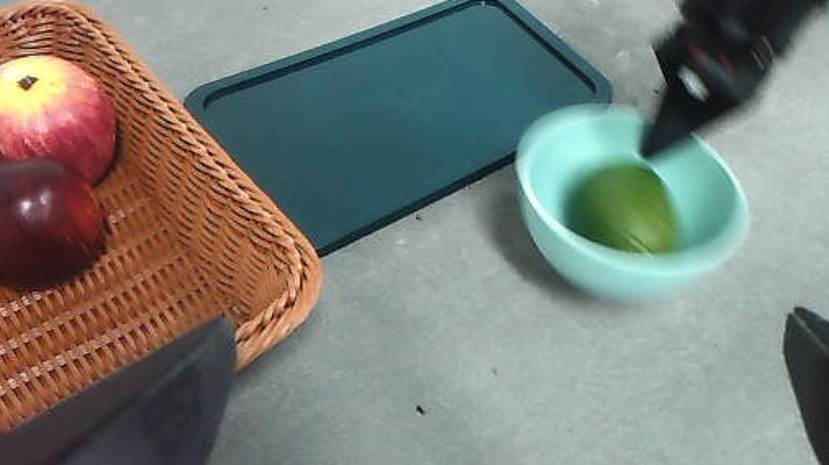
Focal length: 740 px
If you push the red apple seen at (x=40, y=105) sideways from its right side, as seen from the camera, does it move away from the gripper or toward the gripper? Away from the gripper.
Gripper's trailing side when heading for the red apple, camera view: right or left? Right.
